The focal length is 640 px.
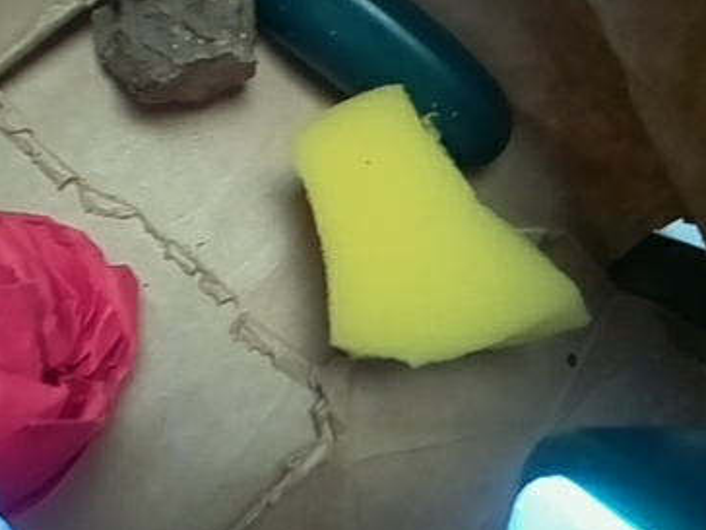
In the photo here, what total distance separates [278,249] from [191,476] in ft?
0.18

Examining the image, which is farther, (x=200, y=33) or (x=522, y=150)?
(x=522, y=150)

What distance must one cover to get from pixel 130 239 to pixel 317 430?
0.06 m

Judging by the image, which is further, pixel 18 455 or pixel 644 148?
pixel 644 148

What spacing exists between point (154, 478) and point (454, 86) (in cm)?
11.0

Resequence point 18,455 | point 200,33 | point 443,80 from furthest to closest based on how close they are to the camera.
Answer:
point 443,80
point 200,33
point 18,455

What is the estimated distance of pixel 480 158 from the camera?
0.512 feet

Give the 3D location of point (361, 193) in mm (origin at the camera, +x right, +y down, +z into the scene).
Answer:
(2, -14, 126)

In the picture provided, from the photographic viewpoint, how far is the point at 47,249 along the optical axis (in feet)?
0.36

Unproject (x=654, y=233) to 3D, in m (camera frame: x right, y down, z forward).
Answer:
(0.073, -0.008, 0.167)

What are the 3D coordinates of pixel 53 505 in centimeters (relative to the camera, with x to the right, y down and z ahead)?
(-6.4, 5.3, 12.9)

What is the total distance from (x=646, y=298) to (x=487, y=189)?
47 mm

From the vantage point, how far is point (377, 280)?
0.12m

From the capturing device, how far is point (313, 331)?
151mm

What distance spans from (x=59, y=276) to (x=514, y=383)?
111 millimetres

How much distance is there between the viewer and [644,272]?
6.58 inches

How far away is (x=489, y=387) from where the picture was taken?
163mm

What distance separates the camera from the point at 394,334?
121mm

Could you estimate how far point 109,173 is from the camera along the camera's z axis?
0.14 meters

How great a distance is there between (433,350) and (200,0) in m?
0.08

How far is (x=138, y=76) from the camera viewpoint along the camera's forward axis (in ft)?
0.42

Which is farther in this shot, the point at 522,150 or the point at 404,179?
the point at 522,150

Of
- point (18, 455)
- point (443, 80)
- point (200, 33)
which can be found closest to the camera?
point (18, 455)
